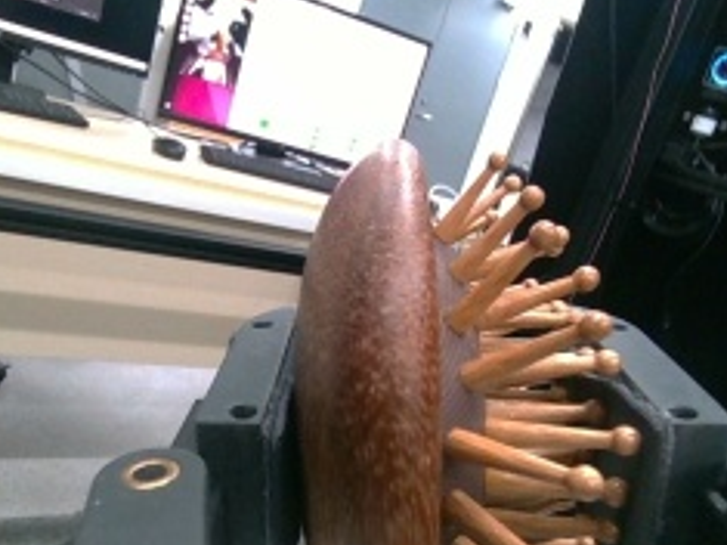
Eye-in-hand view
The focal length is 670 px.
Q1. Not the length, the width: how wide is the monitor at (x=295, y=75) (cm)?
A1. approximately 35.6 centimeters

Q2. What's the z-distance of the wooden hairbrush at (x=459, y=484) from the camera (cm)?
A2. approximately 8.6 centimeters

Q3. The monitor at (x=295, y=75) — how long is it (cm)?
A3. approximately 59.3 centimeters

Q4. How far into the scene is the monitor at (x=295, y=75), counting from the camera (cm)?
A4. approximately 160.9 centimeters

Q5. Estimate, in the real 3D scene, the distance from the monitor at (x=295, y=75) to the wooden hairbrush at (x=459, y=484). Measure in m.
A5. approximately 1.652 meters

